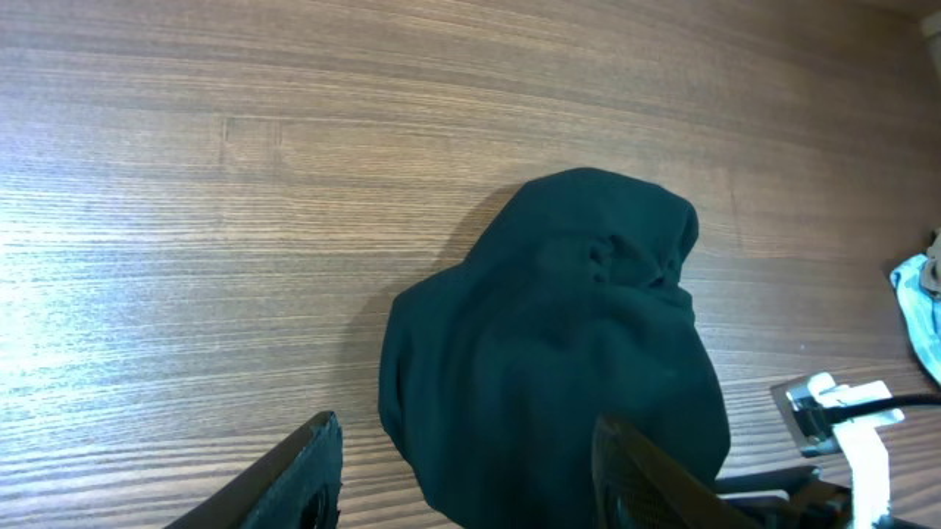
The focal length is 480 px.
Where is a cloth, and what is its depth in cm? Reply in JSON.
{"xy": [544, 338], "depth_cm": 34.0}
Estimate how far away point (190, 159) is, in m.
0.329
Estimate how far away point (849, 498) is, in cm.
24.8
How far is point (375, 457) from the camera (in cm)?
32.0
